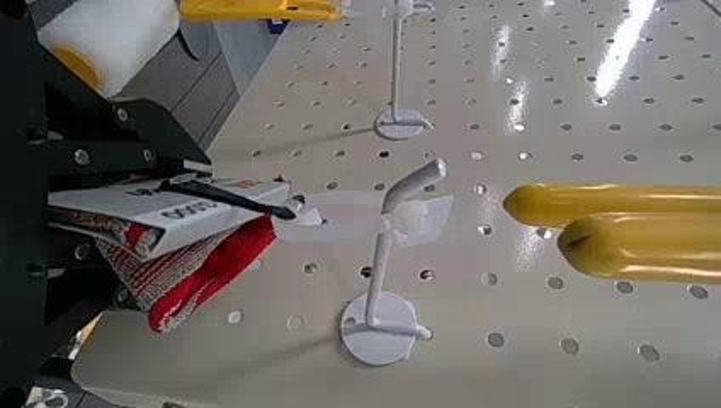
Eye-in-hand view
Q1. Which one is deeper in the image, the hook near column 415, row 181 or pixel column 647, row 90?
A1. pixel column 647, row 90

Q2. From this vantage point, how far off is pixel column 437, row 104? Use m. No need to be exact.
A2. 0.27 metres

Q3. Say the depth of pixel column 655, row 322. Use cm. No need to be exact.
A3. 15 centimetres

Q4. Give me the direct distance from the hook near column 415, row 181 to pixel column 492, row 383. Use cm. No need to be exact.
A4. 10 centimetres

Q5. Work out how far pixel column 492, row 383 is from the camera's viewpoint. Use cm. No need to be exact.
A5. 14 centimetres

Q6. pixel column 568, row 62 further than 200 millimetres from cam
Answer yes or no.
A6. yes

